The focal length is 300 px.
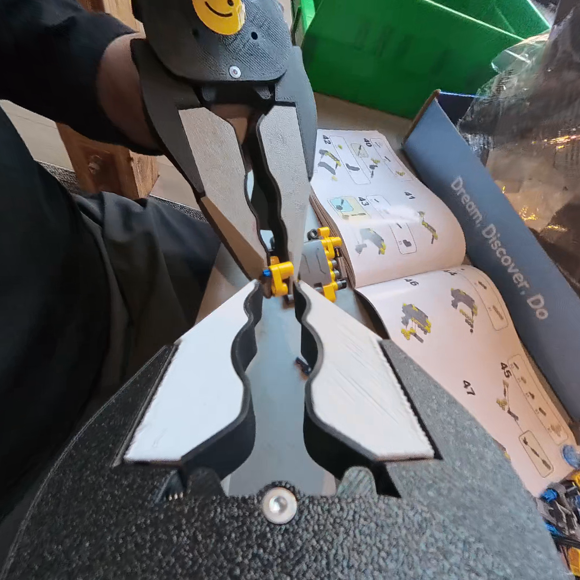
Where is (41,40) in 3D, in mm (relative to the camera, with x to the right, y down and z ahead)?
(-167, -165, 210)

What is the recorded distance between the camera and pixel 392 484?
57mm

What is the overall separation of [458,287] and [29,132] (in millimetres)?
1436

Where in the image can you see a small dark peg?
(302, 365)

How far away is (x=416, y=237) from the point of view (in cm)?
27.0

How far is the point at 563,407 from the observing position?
0.813 feet

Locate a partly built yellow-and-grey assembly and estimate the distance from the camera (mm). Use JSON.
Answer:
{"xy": [323, 263], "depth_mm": 221}

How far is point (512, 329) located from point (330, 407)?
260 mm

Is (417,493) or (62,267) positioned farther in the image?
(62,267)

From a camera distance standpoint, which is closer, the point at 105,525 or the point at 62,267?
the point at 105,525

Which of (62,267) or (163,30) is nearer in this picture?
(163,30)

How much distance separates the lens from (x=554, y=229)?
0.258 metres

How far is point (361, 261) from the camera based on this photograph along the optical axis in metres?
0.245

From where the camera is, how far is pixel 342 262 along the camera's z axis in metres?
0.229

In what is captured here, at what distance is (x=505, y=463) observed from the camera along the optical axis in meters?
0.061

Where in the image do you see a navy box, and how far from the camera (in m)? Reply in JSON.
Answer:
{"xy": [495, 266], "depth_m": 0.283}

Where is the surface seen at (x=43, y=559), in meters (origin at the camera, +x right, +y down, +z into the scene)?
(-0.040, 0.044, 0.043)

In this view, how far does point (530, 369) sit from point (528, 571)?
10.45 inches

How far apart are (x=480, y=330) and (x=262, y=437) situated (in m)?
0.196

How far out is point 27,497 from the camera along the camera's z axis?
18.0cm
